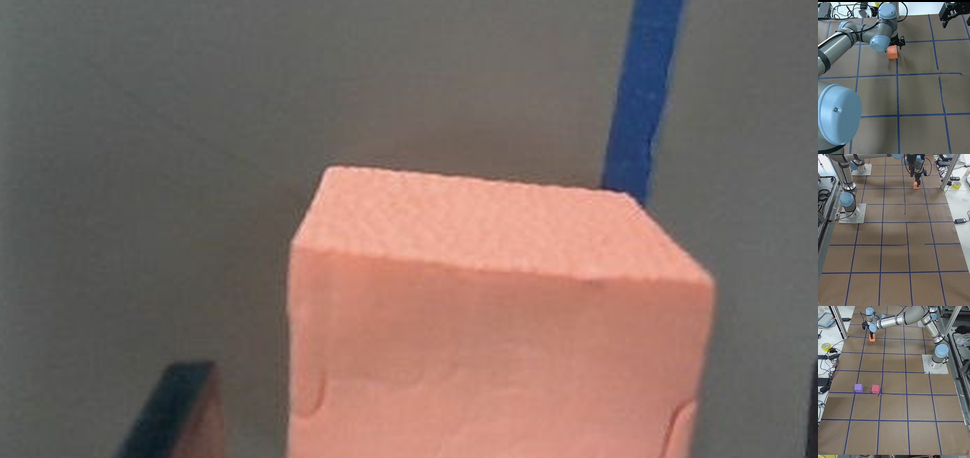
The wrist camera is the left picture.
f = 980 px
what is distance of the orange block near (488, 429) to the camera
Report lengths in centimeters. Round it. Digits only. 13
